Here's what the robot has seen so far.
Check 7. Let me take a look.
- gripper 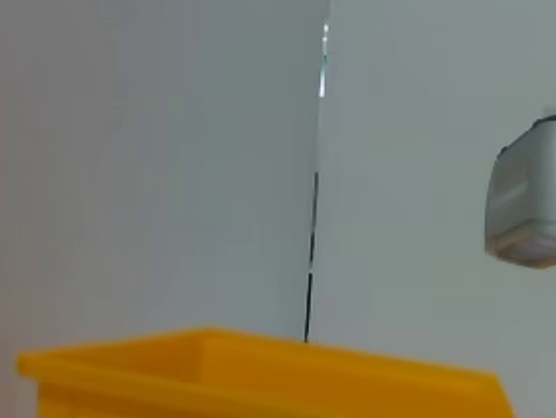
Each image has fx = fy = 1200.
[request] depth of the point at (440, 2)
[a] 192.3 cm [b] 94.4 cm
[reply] b
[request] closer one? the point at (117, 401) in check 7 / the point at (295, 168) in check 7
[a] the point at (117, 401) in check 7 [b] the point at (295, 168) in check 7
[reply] a
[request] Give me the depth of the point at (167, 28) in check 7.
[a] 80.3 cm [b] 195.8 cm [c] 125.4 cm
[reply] a
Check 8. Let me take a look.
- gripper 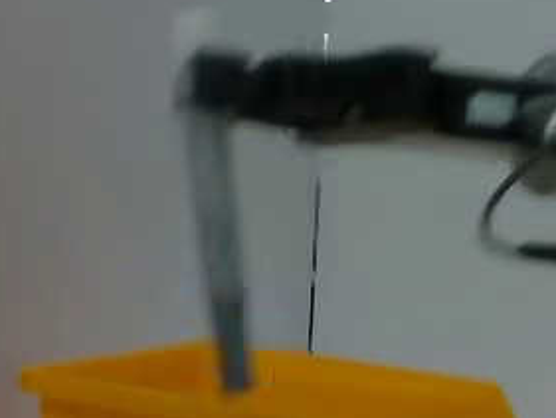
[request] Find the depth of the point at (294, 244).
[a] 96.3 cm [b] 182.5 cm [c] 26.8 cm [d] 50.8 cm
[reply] a
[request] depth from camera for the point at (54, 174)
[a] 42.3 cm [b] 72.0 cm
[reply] b
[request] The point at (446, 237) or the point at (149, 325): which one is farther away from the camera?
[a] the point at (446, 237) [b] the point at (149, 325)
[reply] a
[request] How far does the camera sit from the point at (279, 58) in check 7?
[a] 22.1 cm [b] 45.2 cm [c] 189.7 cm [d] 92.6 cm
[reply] d
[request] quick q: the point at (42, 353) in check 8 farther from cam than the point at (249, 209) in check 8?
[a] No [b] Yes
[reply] a
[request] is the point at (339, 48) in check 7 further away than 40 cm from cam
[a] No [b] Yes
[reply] b
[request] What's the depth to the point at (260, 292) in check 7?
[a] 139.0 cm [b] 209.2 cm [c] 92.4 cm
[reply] c
